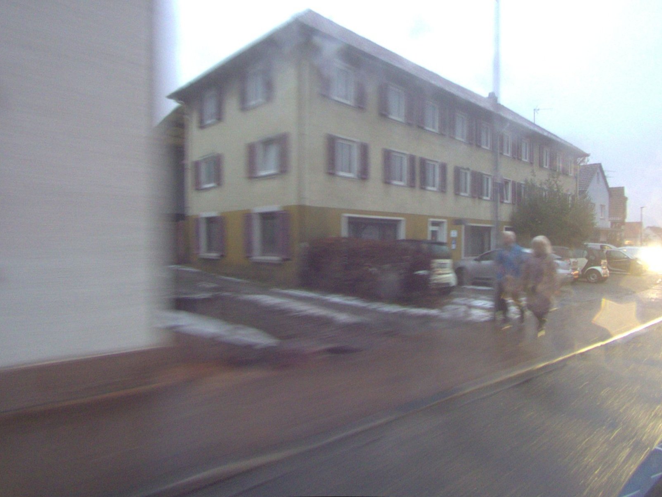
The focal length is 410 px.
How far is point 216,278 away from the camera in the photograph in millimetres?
14106

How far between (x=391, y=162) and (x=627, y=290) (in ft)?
31.4

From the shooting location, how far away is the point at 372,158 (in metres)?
14.6

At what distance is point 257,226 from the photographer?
46.1 feet

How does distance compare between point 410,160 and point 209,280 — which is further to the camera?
point 410,160

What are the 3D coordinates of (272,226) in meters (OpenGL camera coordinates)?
(-1.97, 0.71, -13.85)

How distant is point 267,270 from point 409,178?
656cm

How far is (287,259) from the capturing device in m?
12.8

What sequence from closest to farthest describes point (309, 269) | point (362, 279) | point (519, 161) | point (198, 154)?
point (362, 279) < point (309, 269) < point (198, 154) < point (519, 161)

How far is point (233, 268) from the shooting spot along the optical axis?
15.3 m

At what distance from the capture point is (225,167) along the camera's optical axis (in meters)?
15.6

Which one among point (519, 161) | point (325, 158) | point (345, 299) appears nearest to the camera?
point (345, 299)

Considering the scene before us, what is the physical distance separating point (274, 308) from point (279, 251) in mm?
4194

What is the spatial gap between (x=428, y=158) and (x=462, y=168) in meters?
2.70

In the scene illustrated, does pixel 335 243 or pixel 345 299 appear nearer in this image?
pixel 345 299

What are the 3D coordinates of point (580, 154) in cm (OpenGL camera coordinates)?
(1769, 641, -2873)

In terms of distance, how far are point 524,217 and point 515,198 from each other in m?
1.08

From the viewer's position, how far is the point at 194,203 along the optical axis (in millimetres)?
17571

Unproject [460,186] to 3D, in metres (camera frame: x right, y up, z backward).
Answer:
(5.82, 2.67, -18.31)

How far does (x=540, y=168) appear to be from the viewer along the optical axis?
2431 centimetres

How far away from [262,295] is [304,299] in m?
1.27

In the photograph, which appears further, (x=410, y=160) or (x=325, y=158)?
(x=410, y=160)

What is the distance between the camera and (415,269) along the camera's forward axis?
30.9 feet
